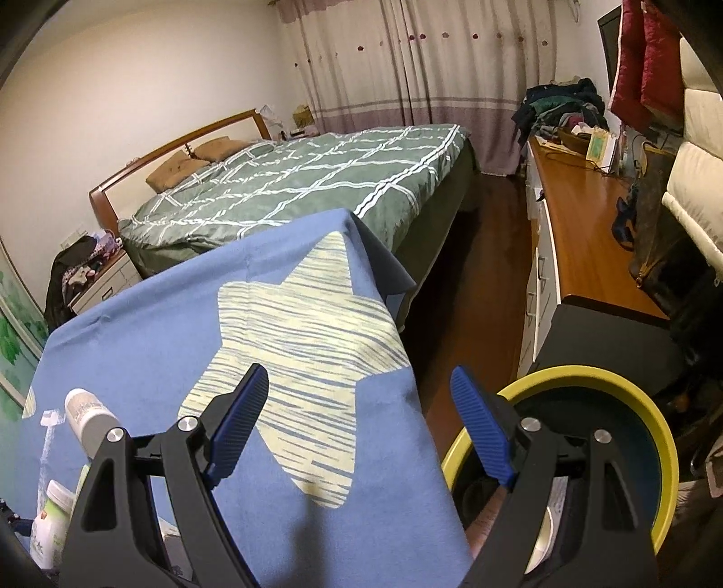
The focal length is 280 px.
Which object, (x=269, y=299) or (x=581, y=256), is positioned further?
(x=581, y=256)

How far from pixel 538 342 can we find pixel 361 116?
2.871 m

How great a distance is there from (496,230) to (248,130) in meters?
2.508

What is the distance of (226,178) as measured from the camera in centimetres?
161.9

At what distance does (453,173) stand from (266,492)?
56.67 inches

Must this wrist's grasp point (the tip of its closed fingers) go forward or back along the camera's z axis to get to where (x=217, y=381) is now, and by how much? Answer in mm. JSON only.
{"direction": "forward", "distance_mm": 58}

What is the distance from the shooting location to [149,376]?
0.200 m

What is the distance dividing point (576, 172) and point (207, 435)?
1.362 m

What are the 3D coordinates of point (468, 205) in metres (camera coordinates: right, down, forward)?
(0.857, -0.710, 1.974)

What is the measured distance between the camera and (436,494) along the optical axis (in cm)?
10.9

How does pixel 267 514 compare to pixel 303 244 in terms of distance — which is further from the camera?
pixel 303 244

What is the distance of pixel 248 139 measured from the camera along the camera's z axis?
2354mm

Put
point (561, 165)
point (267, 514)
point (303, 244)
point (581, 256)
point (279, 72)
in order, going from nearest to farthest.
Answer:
point (267, 514) < point (303, 244) < point (581, 256) < point (561, 165) < point (279, 72)

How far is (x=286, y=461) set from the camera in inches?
5.38

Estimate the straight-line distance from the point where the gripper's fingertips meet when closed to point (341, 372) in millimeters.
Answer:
50

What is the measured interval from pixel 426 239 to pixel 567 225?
53.3 centimetres

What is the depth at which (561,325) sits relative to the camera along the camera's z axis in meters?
0.431

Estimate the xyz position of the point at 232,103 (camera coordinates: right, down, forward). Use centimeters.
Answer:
(-128.5, -195.9, 210.7)

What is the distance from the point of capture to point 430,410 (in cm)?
90.4

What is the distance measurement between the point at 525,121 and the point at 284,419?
217.4 cm

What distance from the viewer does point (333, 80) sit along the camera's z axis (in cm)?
235.1

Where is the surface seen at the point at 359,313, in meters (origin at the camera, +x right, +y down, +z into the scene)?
(0.000, 0.013, 0.212)

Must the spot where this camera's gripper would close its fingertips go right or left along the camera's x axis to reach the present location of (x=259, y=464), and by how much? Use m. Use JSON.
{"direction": "left", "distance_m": 0.061}

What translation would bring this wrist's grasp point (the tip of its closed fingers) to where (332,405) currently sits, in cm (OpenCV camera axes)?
(-1.7, 3.0, 3.1)

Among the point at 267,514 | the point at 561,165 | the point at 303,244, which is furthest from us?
the point at 561,165

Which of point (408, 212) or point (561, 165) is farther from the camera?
point (561, 165)

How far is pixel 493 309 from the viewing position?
1188 millimetres
